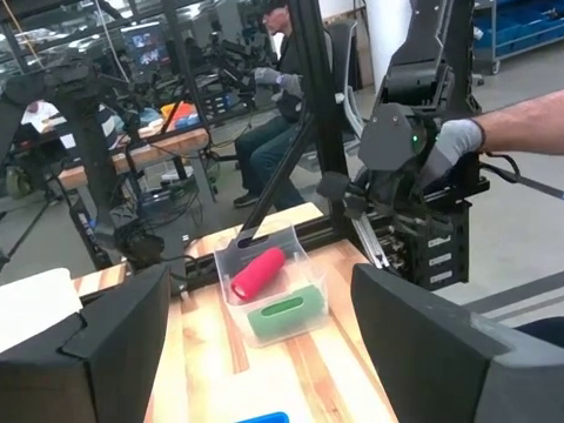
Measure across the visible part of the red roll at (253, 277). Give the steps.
Physical size ≈ 10.8 cm
Opposite edges: (236, 294), (282, 251)
Size in pixels = √((282 - 236)² + (294 - 251)²) = 63 px
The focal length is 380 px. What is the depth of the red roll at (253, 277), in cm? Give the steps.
Depth = focal length · physical size / size in pixels = 380 · 10.8 / 63 = 65.1 cm
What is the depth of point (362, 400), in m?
0.411
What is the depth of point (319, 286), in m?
0.502
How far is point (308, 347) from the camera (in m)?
0.497
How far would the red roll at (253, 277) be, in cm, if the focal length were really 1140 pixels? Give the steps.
Depth = focal length · physical size / size in pixels = 1140 · 10.8 / 63 = 195.4 cm
